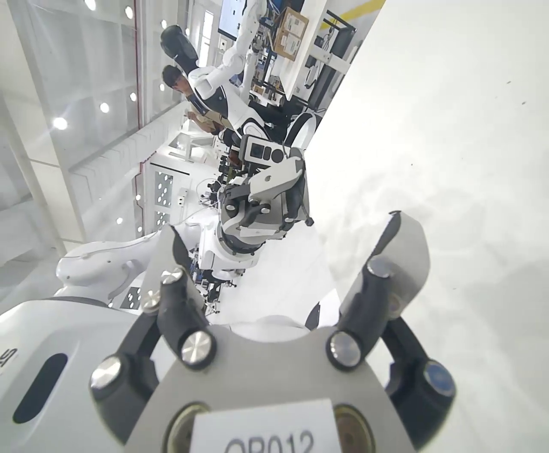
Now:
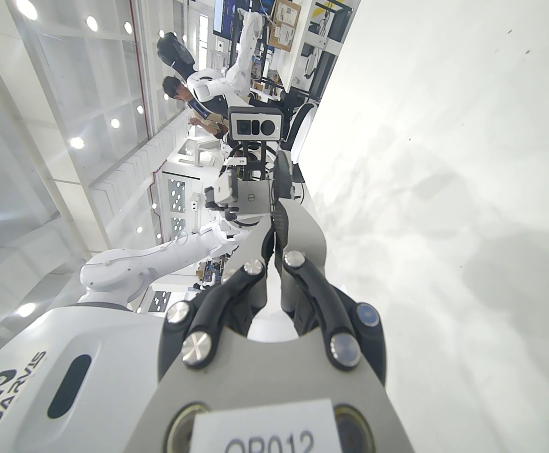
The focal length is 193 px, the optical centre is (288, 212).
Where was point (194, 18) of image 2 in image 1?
[198, 13]
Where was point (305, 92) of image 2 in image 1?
[304, 102]
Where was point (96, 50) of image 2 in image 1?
[93, 31]
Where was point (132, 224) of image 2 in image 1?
[112, 215]
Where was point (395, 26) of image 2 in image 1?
[406, 55]
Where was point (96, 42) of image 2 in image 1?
[92, 21]
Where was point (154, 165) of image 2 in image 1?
[142, 156]
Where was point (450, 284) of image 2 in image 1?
[447, 303]
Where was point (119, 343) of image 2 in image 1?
[98, 343]
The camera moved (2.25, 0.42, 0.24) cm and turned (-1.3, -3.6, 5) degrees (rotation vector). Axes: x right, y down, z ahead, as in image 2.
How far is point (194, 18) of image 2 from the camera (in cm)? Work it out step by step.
Match in image 1: (198, 13)
Lens distortion: small
With the camera's turn undone = (198, 13) rotated by (1.3, 3.6, -5) degrees = (194, 18)
Shift in x = 194 - 194 = 0 px, too small to triangulate
Estimated depth ≈ 400.6 cm
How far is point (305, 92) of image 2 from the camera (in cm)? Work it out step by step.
Match in image 1: (304, 102)
Lens distortion: small
With the camera's turn undone = (304, 102) rotated by (1.3, 3.6, -5) degrees = (307, 94)
Shift in x = 307 - 305 = 2 px, too small to triangulate
Estimated depth ≈ 208.5 cm
